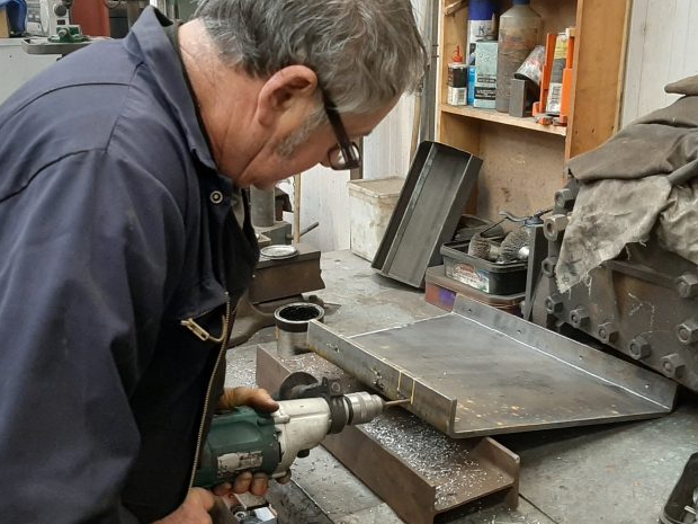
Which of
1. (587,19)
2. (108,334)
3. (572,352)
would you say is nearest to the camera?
(108,334)

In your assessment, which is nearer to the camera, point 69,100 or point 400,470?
point 69,100

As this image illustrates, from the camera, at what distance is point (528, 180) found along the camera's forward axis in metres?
2.34

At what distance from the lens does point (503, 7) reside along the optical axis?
7.56ft

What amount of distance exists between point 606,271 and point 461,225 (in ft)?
2.76

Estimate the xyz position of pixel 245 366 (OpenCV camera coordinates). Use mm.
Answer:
(-209, 212, 1672)

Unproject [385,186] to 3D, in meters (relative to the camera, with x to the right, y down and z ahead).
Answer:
(0.11, -0.24, 2.59)

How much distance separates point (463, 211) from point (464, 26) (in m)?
0.53

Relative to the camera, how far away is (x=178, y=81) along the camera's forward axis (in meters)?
0.83

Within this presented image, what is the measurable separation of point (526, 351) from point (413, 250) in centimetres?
67

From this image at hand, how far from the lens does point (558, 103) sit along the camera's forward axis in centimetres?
202

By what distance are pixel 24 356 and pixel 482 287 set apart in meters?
1.34

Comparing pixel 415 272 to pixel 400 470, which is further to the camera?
pixel 415 272

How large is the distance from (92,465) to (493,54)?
1.81 m

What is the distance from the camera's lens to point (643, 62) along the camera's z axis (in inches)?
78.6

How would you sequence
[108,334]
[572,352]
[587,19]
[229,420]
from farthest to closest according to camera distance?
[587,19] > [572,352] > [229,420] > [108,334]

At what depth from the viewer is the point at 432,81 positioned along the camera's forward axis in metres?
2.65

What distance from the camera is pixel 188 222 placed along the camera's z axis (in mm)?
801

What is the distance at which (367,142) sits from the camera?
10.6 feet

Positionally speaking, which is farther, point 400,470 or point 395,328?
point 395,328

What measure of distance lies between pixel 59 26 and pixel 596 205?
216 centimetres

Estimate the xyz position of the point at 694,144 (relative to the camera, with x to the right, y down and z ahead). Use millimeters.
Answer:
(570, -194, 1379)

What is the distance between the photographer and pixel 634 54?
201cm
